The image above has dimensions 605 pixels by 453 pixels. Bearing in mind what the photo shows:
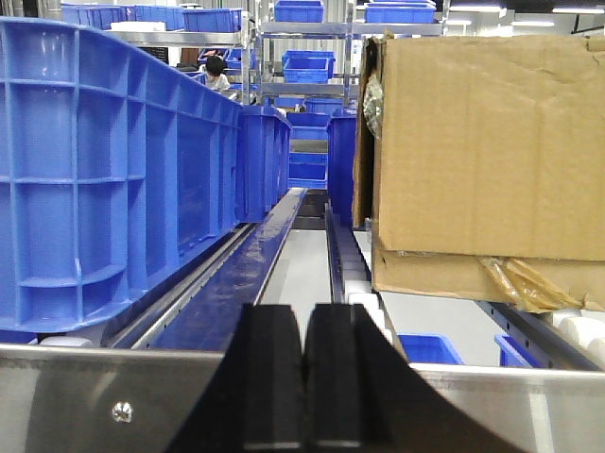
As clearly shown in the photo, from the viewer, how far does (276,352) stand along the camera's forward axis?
0.301ft

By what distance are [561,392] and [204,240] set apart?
0.374 meters

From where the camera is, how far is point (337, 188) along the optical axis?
0.708m

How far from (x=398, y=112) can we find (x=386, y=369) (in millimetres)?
282

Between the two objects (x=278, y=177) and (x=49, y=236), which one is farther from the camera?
(x=278, y=177)

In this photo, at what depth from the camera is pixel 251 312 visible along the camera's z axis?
0.108 metres

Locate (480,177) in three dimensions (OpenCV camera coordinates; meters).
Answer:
(0.123, -0.025, 0.340)

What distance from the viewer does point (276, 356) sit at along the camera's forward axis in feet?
0.297

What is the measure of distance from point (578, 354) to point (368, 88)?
229 mm

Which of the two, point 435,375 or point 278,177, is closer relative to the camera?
point 435,375

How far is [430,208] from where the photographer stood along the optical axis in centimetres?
34.6

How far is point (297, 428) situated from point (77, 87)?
22.6 cm

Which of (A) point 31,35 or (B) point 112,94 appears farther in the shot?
(B) point 112,94

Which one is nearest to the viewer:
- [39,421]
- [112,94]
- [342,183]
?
[39,421]

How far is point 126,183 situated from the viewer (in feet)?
0.938

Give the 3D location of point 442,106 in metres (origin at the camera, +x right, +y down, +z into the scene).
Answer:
(0.096, -0.076, 0.340)

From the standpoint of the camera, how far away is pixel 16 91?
23.6 cm

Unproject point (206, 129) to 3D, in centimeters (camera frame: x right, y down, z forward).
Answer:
(-10.0, -8.2, 46.8)

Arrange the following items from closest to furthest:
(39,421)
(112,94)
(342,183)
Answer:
(39,421) → (112,94) → (342,183)

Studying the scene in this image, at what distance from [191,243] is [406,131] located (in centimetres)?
22.8

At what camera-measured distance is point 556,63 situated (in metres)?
0.328

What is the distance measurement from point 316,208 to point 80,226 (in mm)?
845

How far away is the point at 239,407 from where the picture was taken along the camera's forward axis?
0.077 meters
